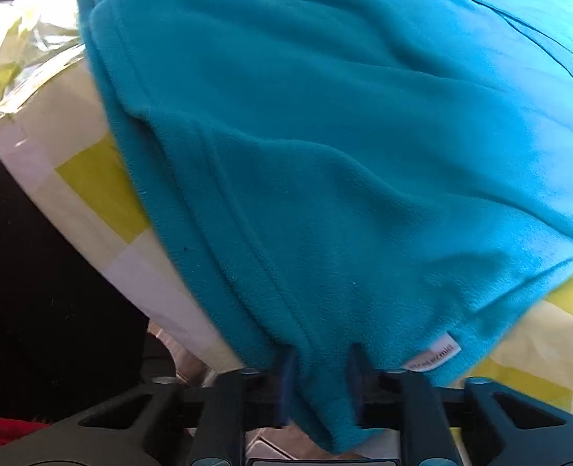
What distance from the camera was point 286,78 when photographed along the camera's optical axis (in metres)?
0.233

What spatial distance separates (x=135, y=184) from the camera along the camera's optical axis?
0.176 m

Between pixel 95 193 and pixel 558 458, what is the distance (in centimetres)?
19.9

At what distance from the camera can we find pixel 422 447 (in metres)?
0.058

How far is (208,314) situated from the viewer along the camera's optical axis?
0.552ft

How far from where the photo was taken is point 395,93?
0.232 metres

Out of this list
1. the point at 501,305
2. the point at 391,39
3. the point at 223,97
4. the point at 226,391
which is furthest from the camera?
the point at 391,39

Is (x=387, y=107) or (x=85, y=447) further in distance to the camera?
(x=387, y=107)

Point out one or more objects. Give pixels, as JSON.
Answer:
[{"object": "small white label", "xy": [432, 355]}]

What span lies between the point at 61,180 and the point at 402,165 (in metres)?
0.183

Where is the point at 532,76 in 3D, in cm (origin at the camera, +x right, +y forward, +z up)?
(20.4, 26.3, 13.8)

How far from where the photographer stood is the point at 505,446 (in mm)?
53

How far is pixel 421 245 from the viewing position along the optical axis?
0.183 m

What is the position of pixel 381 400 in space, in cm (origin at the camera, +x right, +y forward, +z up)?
(2.3, 8.6, -4.1)

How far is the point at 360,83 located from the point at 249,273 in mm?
146

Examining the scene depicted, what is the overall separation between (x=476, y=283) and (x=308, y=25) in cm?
21.5

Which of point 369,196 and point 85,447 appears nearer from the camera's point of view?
point 85,447

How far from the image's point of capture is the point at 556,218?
19.4 cm
